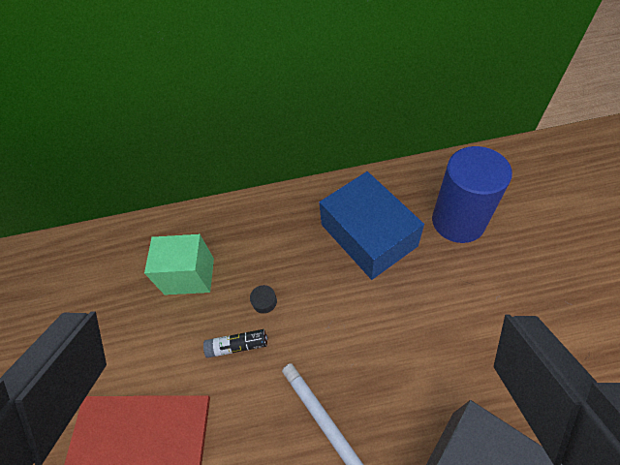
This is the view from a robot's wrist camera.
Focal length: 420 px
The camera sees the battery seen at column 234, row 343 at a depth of 13.4 inches.
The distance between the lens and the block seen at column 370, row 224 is 14.1 inches.
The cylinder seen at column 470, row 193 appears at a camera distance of 12.8 inches.
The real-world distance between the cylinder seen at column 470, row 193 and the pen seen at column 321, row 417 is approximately 8.0 inches.
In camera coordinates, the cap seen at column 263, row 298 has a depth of 14.2 inches.
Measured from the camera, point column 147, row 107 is 25.3 inches away.
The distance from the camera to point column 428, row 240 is 15.4 inches.
